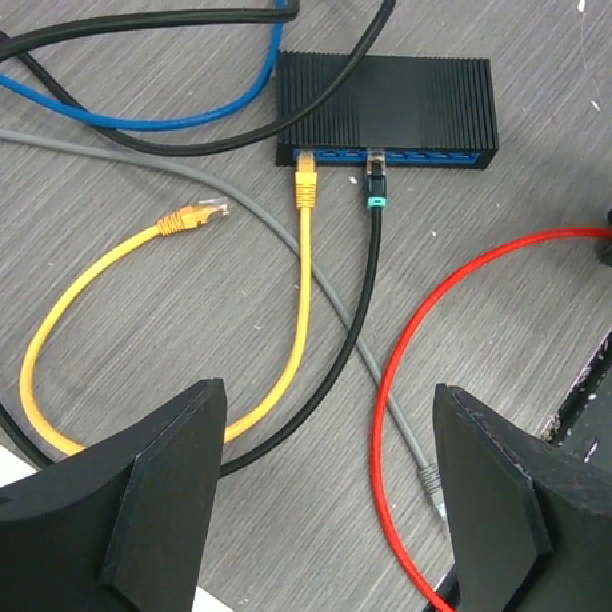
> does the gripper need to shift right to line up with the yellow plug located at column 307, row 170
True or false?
false
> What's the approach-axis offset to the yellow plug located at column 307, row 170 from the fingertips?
21.6 centimeters
